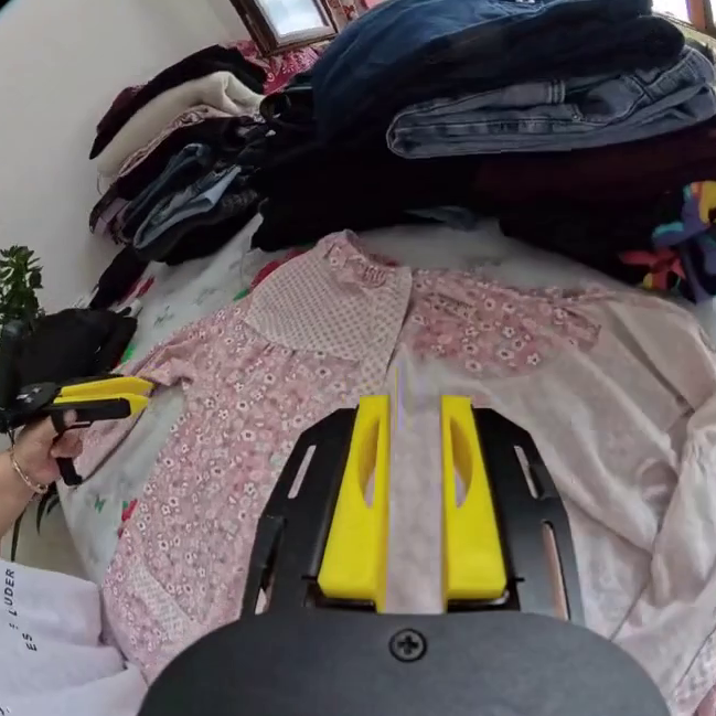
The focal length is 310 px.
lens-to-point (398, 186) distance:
34.6 centimetres
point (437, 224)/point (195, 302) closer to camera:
Point (437, 224)
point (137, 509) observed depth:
30.4 centimetres
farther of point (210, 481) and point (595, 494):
Point (210, 481)
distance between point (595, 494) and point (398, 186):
36.6 centimetres
